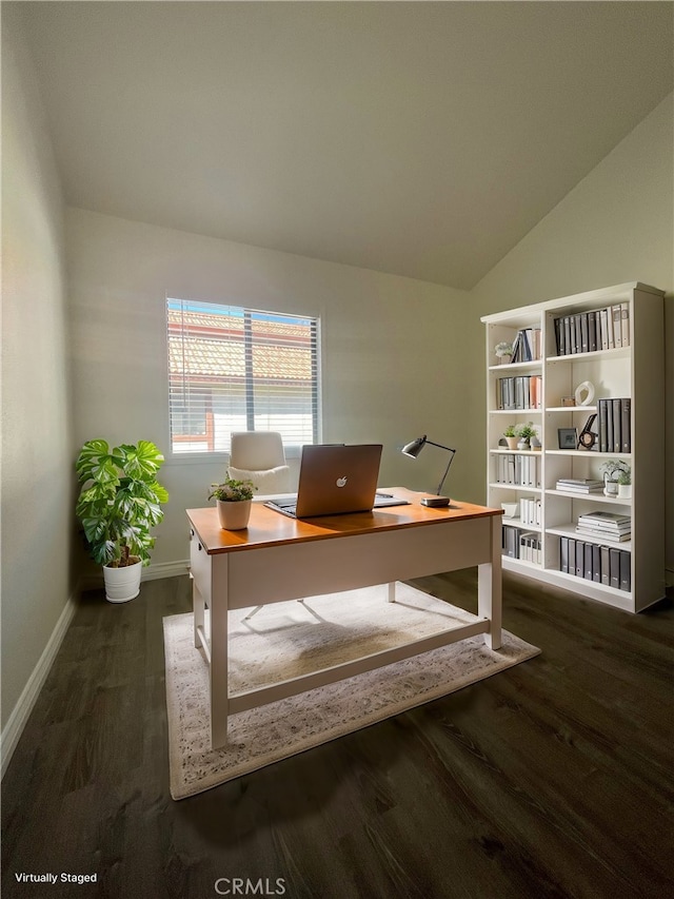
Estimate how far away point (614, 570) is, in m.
2.723
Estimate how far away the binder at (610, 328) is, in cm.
279.9
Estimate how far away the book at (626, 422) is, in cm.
270.7
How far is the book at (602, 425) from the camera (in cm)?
282.2
